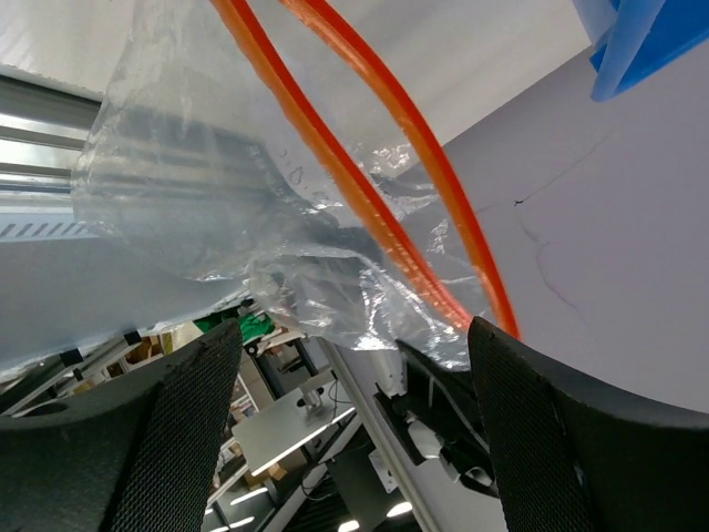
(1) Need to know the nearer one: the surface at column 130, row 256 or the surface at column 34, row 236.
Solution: The surface at column 34, row 236.
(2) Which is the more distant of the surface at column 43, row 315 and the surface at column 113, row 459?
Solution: The surface at column 43, row 315.
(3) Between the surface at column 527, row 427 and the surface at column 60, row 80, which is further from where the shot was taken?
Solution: The surface at column 60, row 80.
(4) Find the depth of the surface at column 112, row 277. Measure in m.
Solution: 0.494 m.
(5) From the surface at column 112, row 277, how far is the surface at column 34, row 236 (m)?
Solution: 0.176 m.
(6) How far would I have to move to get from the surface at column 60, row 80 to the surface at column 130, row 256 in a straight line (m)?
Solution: 0.283 m.
